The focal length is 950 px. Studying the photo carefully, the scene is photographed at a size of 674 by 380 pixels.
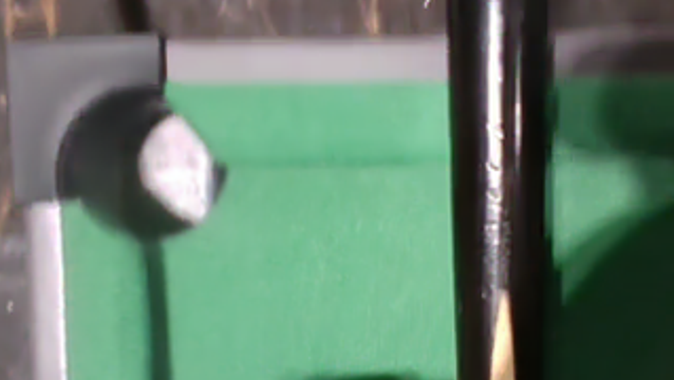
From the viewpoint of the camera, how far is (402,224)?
0.238 m

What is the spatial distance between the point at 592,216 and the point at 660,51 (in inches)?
1.65

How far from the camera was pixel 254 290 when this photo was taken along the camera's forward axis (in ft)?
0.794

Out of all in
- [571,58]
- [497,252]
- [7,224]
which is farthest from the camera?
[7,224]

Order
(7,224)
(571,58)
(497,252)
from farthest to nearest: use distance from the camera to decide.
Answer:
(7,224) → (571,58) → (497,252)

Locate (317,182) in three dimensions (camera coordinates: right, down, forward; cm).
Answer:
(-0.5, -0.2, 24.0)

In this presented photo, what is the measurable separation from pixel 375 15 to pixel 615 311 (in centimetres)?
11.7

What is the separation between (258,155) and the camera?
0.229 m

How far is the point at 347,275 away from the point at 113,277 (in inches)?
2.27

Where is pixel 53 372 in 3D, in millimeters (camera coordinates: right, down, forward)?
(-69, 45, 231)

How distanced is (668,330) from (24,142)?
0.530 feet

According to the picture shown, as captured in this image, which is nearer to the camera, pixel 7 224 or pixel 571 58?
pixel 571 58

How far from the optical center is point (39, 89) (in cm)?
22.8

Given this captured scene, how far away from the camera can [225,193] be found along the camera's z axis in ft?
0.796

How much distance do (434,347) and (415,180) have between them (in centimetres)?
4.2

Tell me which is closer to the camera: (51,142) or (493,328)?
(493,328)

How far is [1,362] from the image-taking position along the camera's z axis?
1.003 ft

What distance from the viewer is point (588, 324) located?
0.769 ft

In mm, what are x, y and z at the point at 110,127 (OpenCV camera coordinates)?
(-55, -15, 236)

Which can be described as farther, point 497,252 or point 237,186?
point 237,186

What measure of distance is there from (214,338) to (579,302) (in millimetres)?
92

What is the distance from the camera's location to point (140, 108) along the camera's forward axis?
9.27 inches

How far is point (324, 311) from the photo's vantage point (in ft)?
0.788
